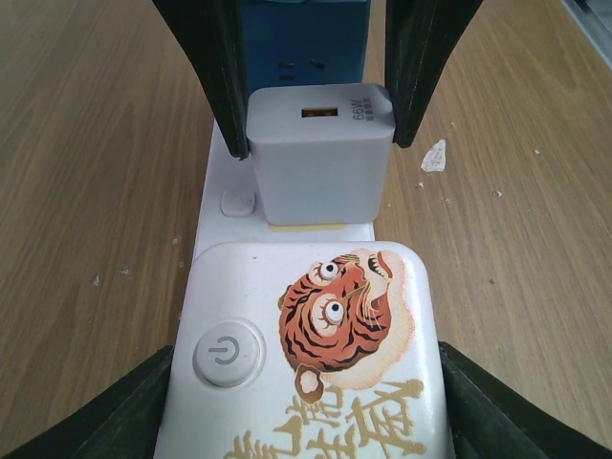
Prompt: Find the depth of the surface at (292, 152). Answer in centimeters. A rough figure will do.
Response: 13

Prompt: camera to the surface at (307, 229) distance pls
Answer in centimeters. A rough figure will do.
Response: 16

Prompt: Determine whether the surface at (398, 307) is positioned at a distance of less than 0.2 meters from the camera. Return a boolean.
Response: true

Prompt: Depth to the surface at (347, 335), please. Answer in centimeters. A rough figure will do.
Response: 8

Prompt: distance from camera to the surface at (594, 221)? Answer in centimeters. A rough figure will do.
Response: 19

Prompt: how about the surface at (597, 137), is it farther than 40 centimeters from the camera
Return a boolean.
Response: false

